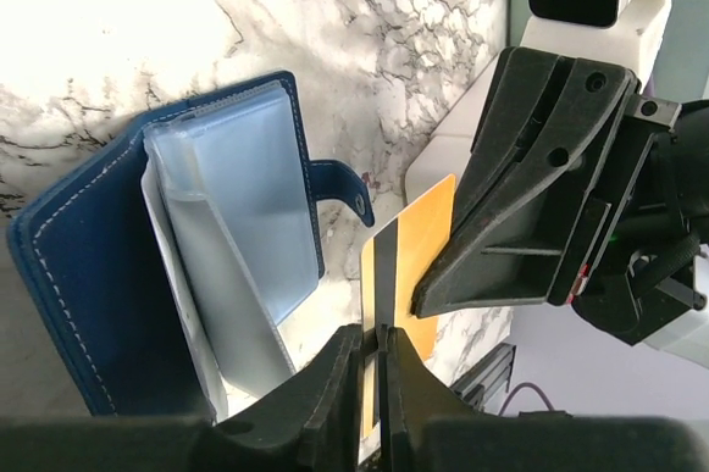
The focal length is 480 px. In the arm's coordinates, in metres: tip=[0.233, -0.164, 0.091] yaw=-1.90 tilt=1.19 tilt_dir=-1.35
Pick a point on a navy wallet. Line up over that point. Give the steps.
Navy wallet: pixel (82, 245)
Going straight down, the gripper lands at: (372, 337)
Offset right in the image ≈ -0.042 m
Offset up in the image ≈ 0.033 m
Image right, in the arm's axes = (cos(yaw), sin(yaw)) = (cos(-1.90), sin(-1.90)) = (-0.323, -0.946)
Image up, in the arm's axes = (-sin(yaw), cos(yaw)) = (0.946, -0.323)
Move = offset right × image right + offset up × image up = -0.042 × (-0.323, -0.946) + 0.033 × (0.946, -0.323) = (0.045, 0.029) m
Target = tip + move = (0.233, -0.164) + (0.045, 0.029) = (0.278, -0.135) m
Distance to move = √(0.045² + 0.029²) = 0.054 m
Lined up before the move (within 0.02 m)? 0.054 ≥ 0.02, so no
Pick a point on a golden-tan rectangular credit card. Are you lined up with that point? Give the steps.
Golden-tan rectangular credit card: pixel (399, 253)
Going straight down, the gripper lands at: (372, 337)
Offset right in the image ≈ 0.009 m
Offset up in the image ≈ 0.026 m
Image right, in the arm's axes = (cos(yaw), sin(yaw)) = (cos(-1.90), sin(-1.90)) = (-0.323, -0.946)
Image up, in the arm's axes = (-sin(yaw), cos(yaw)) = (0.946, -0.323)
Move = offset right × image right + offset up × image up = 0.009 × (-0.323, -0.946) + 0.026 × (0.946, -0.323) = (0.022, -0.017) m
Target = tip + move = (0.233, -0.164) + (0.022, -0.017) = (0.255, -0.181) m
Distance to move = √(0.022² + (-0.017)²) = 0.028 m
Lined up (within 0.02 m)? 0.028 ≥ 0.02, so no
